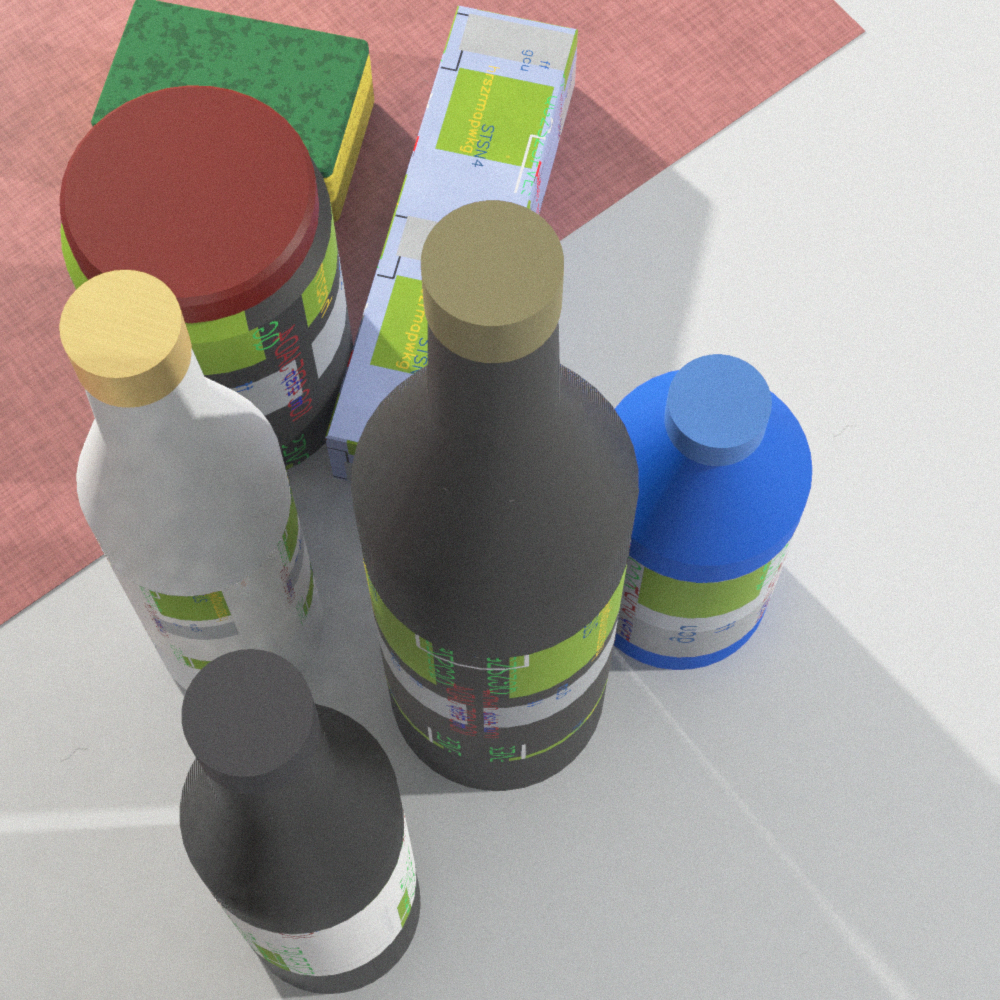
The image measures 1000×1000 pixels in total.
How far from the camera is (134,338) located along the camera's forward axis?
1.546ft

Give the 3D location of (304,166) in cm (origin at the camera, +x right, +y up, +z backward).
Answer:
(-6.1, 10.4, -60.0)

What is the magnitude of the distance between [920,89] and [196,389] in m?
0.394

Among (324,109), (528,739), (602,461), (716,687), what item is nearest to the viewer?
(602,461)

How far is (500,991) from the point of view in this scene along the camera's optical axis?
637 mm

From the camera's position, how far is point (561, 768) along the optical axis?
66.3 cm

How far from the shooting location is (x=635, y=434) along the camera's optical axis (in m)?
0.581

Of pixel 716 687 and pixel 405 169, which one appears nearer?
pixel 716 687

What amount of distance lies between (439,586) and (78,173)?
20.4cm

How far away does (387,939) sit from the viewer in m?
0.594

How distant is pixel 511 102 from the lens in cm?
72.6

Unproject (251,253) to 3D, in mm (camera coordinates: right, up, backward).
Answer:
(-76, 76, -588)

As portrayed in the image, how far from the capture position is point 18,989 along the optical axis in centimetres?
63.8

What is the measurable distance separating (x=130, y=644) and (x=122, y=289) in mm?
235

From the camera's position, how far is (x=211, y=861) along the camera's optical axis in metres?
0.502

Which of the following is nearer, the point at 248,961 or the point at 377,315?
the point at 248,961

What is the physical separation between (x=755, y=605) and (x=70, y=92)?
0.352 meters

